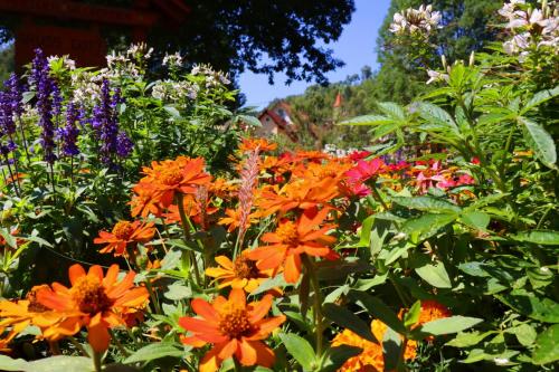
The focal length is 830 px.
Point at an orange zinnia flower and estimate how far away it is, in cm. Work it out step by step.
Position in the image: (92, 304)
Opposite edges: (43, 333), (147, 291)
Size in pixels = √((147 - 43)² + (333 - 291)²) = 112 px
Actual size ≈ 7.3 cm
Depth = focal length · actual size / size in pixels = 830 · 7.3 / 112 = 54.1 cm
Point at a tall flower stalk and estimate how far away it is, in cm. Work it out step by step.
Position in the image: (246, 194)
Opposite edges: (236, 256), (256, 146)
Size in pixels = √((256 - 236)² + (256 - 146)²) = 112 px
Actual size ≈ 8.2 cm
Depth = focal length · actual size / size in pixels = 830 · 8.2 / 112 = 60.8 cm
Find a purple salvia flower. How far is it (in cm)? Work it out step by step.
Position in the image: (44, 103)
Opposite edges: (38, 48), (50, 163)
Size in pixels = √((50 - 38)² + (163 - 48)²) = 116 px
Actual size ≈ 15.9 cm
Depth = focal length · actual size / size in pixels = 830 · 15.9 / 116 = 113.8 cm
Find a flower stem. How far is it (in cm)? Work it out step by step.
Position in the image: (315, 302)
Opposite edges: (306, 255), (321, 355)
Size in pixels = √((321 - 306)² + (355 - 255)²) = 101 px
Actual size ≈ 6.8 cm
Depth = focal length · actual size / size in pixels = 830 · 6.8 / 101 = 55.9 cm
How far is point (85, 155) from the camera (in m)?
1.301
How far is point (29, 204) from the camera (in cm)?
106.2
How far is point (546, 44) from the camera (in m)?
0.663
